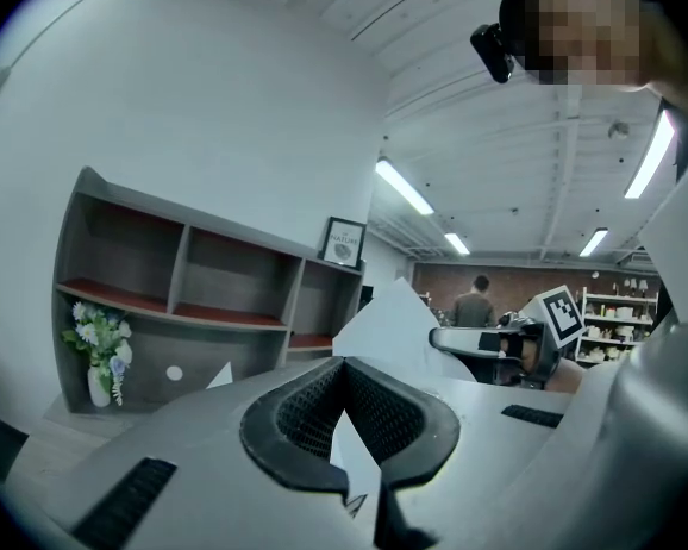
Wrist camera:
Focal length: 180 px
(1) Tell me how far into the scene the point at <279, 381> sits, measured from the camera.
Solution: 2.9 inches
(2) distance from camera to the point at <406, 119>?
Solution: 55.1 inches
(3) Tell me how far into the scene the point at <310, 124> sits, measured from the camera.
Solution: 23.9 inches
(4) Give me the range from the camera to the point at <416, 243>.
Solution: 183.6 inches
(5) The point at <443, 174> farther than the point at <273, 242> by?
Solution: 58.6 inches
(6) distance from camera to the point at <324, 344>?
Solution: 23.8 inches
